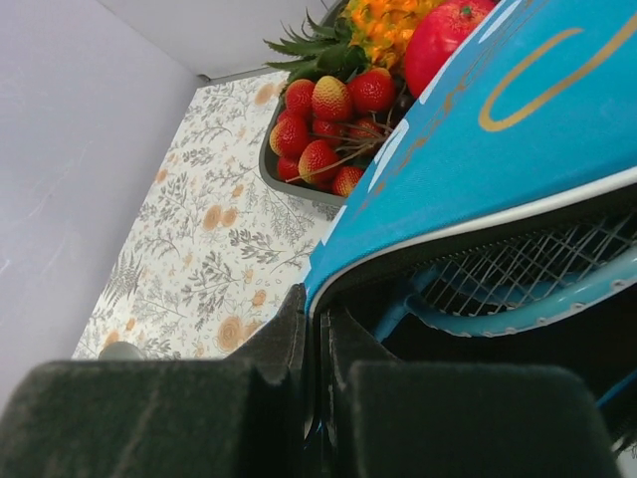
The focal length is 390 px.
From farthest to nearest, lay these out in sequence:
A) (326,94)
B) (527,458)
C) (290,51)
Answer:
(290,51) > (326,94) > (527,458)

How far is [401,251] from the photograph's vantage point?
0.309 feet

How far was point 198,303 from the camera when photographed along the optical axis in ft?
1.632

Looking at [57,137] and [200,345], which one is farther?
[57,137]

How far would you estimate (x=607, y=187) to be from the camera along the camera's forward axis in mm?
72

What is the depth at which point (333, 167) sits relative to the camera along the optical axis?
1.150 ft

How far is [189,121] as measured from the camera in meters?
0.718

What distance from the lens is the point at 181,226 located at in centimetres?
59.6

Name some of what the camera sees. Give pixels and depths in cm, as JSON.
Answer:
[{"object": "fruit tray", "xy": [271, 167], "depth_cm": 40.4}]

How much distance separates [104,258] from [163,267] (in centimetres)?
20.7

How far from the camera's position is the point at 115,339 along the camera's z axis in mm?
598

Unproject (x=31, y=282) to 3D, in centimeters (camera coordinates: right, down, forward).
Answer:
(-47.7, 6.5, 64.1)

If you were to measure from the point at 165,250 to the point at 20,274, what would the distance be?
0.836ft

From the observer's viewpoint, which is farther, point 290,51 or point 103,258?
point 103,258

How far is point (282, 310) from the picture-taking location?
4.51 inches

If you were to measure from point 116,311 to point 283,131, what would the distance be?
44.9cm

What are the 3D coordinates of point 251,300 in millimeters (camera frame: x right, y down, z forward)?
(-76, 64, 438)

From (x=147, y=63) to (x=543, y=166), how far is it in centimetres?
79.9
